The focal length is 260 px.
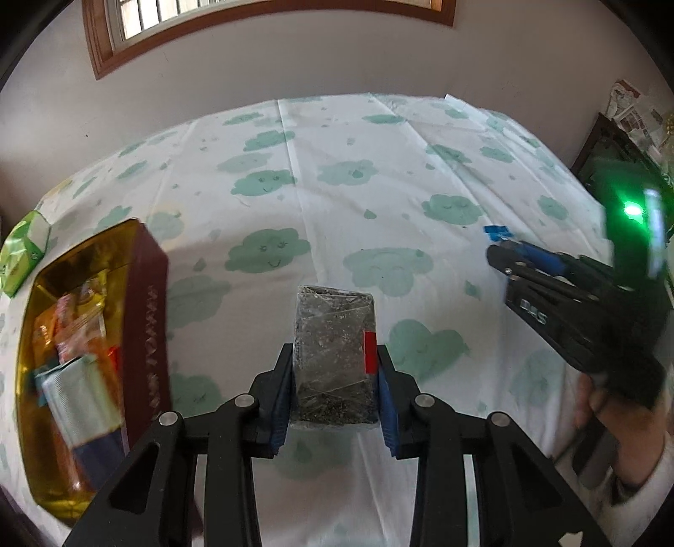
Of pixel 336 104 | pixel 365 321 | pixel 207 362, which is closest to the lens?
pixel 365 321

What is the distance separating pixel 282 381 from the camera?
87mm

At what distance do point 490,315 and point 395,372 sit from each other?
12.5 centimetres

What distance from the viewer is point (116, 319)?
0.165 meters

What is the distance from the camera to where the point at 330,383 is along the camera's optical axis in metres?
0.093

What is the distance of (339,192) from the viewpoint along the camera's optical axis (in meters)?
0.236

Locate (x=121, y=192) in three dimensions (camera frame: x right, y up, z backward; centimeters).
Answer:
(-30.5, 13.3, -25.8)

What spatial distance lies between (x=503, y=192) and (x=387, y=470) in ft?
1.025

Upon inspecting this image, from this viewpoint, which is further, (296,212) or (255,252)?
(296,212)

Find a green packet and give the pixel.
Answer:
(23, 248)

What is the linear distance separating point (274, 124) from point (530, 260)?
36.7 cm

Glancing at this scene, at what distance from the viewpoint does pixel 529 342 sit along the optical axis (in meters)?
0.160

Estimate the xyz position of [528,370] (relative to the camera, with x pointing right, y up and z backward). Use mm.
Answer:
(146, -63, -149)

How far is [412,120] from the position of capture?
338mm

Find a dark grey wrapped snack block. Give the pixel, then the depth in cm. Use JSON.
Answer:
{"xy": [334, 345], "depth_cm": 10.2}

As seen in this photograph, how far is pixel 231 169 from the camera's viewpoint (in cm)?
26.1

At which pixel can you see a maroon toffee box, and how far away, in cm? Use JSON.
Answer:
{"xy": [143, 320], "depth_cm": 13.4}

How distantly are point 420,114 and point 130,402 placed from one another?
0.514 metres

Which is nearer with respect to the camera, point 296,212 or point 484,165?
point 296,212

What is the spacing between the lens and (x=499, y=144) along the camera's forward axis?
328 mm
